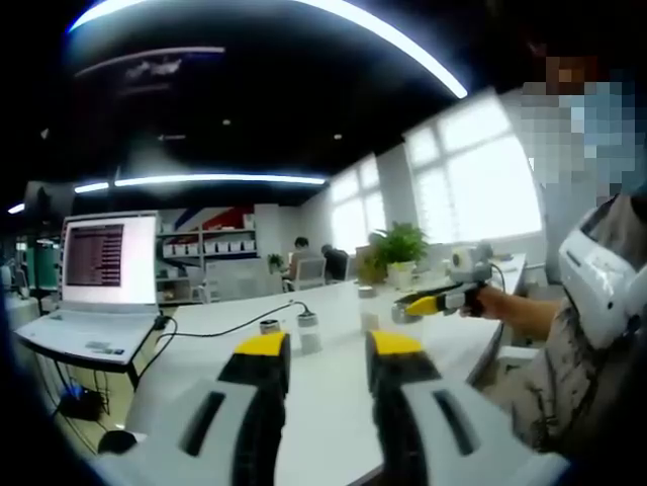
Measured from the camera, the point at (358, 160) is 12.9 ft away.
The camera depth at the point at (393, 206) is 10.6 ft.
When the point at (479, 240) and the point at (396, 362) are compared by camera distance, the farther is the point at (479, 240).
From the camera, the point at (263, 175) is more distant than the point at (419, 220) by 3.1 ft.
The camera's distance to the point at (458, 229) comes out to 7.6 ft.
